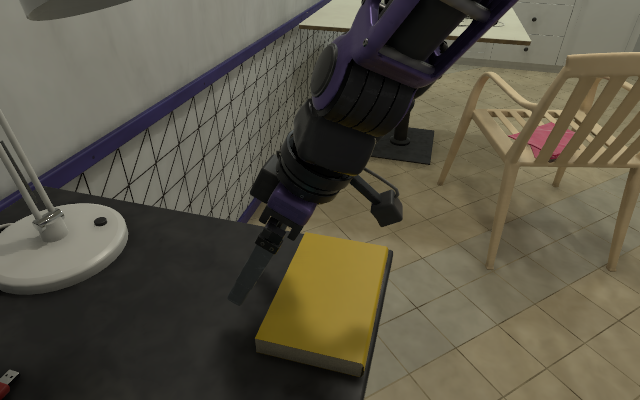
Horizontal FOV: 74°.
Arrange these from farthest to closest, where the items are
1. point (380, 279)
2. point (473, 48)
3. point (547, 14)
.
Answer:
point (473, 48)
point (547, 14)
point (380, 279)

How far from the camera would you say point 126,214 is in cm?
63.8

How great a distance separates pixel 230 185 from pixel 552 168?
1724 millimetres

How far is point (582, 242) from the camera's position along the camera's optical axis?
179.2 cm

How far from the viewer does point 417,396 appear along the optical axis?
3.987ft

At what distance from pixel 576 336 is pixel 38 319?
150.1cm

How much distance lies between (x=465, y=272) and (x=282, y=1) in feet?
4.551

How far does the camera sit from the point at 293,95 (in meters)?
2.256

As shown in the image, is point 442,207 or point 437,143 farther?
point 437,143

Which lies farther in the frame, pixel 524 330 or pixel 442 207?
pixel 442 207

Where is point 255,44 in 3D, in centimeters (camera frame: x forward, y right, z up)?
(165.5, -24.9, 60.0)

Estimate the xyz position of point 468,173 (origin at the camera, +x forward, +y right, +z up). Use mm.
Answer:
(2253, 780, 139)

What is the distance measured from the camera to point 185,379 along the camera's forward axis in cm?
41.6

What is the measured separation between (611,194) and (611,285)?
0.710 meters

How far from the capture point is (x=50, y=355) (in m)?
0.437

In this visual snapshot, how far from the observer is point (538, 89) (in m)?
3.336

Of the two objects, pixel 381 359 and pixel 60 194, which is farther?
pixel 381 359

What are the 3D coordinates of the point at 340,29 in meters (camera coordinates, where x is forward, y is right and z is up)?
(1.849, 0.088, 0.735)

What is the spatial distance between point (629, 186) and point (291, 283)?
153.4 centimetres

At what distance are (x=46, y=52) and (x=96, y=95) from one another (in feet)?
0.478

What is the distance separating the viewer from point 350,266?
1.702 ft

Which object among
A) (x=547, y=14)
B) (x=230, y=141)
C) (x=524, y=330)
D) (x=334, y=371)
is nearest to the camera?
(x=334, y=371)

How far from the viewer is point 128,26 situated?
99.7 cm
